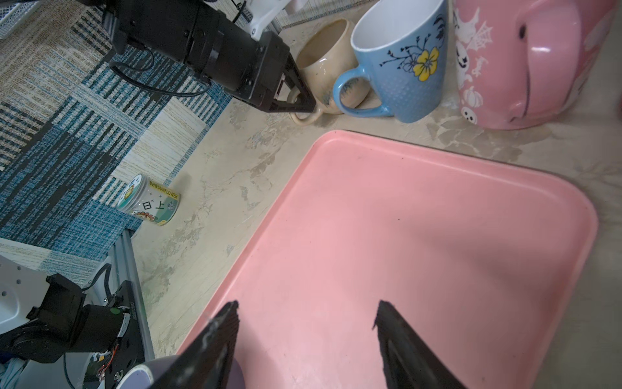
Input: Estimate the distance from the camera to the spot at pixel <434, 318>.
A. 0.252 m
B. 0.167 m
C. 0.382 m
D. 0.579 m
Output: B
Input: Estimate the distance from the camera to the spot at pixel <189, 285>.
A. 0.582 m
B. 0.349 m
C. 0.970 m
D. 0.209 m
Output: B
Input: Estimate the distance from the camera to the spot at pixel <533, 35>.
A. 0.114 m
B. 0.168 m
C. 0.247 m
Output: A
